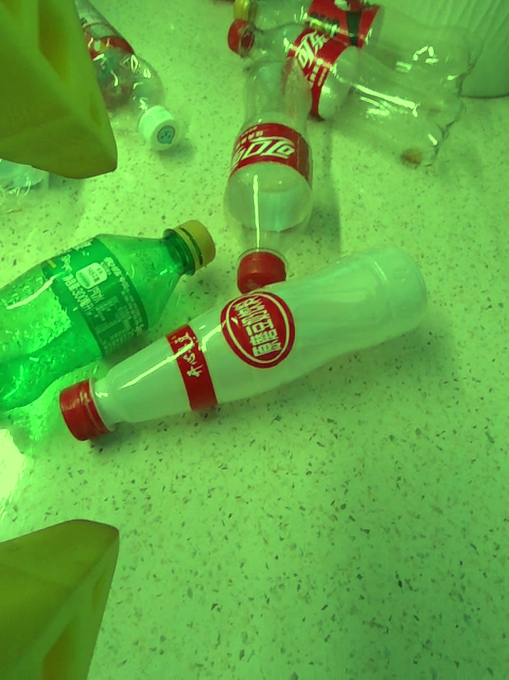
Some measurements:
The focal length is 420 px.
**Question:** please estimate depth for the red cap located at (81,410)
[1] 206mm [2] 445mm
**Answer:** 1

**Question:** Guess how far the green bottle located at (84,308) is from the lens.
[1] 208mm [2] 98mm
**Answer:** 1

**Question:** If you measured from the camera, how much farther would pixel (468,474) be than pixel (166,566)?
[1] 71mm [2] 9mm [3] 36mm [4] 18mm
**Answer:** 3

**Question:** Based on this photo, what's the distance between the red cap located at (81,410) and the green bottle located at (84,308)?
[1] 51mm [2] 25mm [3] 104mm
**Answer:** 1

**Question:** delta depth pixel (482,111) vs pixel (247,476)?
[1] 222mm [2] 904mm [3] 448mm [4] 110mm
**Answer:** 1

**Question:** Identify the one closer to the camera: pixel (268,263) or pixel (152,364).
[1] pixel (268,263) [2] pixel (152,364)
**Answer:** 2

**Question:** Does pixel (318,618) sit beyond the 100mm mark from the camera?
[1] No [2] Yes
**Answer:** 2

